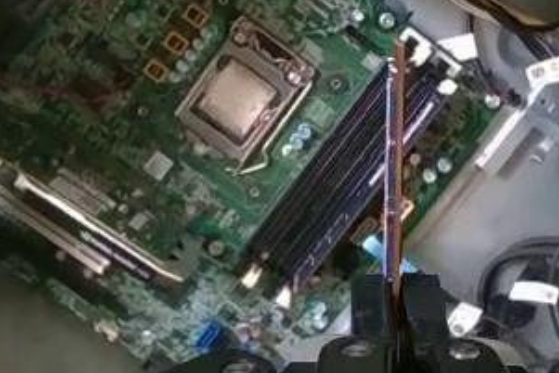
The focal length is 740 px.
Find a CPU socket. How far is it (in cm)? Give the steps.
Location: (255, 84)
Edges: (210, 143), (280, 43)
Size in pixels = √((280 - 210)² + (143 - 43)²) = 122 px
Physical size ≈ 6.6 cm
Depth = focal length × physical size / size in pixels = 740 × 6.6 / 122 = 40.0 cm
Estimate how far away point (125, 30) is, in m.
0.392
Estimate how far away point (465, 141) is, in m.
0.402
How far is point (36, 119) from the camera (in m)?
0.385
